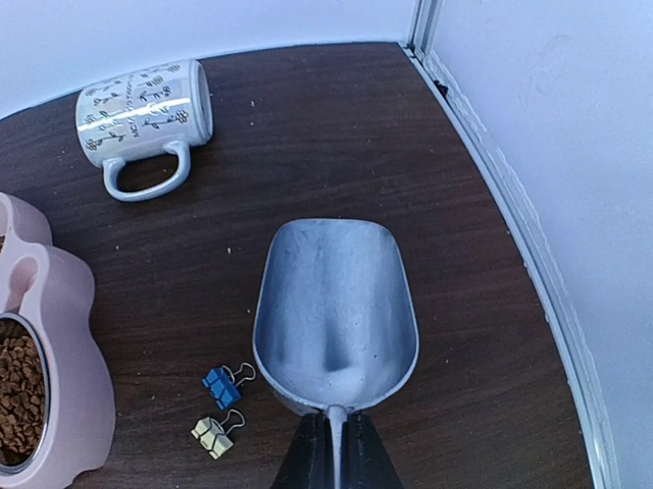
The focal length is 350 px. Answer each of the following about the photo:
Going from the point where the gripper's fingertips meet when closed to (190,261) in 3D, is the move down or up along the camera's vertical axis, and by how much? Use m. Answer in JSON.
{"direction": "up", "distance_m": 0.039}

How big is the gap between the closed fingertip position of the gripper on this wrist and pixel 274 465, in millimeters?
142

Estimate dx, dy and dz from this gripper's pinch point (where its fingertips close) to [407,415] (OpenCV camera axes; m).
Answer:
(0.050, 0.065, 0.122)

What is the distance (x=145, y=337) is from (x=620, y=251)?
1.286ft

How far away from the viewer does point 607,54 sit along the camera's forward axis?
19.3 cm

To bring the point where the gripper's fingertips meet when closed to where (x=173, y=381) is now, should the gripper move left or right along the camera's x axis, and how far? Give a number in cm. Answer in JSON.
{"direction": "left", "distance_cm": 11.4}

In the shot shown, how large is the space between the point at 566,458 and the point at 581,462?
17 millimetres

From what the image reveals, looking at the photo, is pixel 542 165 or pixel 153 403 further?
pixel 542 165

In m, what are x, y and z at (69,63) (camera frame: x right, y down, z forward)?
(-0.396, -0.270, 0.369)

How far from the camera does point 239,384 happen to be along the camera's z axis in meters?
0.218

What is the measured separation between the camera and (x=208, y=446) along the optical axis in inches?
7.54

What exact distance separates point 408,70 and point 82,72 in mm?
486

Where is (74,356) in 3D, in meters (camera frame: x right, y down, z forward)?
(-0.180, 0.080, 0.187)

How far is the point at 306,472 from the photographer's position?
0.204ft

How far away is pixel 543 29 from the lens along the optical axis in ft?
0.834

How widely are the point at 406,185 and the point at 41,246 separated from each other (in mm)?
321

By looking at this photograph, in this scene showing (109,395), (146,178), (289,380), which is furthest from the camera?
(146,178)

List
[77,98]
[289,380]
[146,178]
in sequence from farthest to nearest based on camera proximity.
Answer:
[77,98] > [146,178] > [289,380]

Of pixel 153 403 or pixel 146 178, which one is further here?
pixel 146 178

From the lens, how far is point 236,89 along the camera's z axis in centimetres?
37.6

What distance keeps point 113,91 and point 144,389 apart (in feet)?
0.821

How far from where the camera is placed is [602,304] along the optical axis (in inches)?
9.57

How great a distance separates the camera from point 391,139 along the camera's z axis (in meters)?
0.343

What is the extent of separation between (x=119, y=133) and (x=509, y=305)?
36.4 cm

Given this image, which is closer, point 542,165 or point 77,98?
point 542,165

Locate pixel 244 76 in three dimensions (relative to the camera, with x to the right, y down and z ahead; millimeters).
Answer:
(-109, -206, 389)

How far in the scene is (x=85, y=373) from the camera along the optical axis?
18.7 centimetres
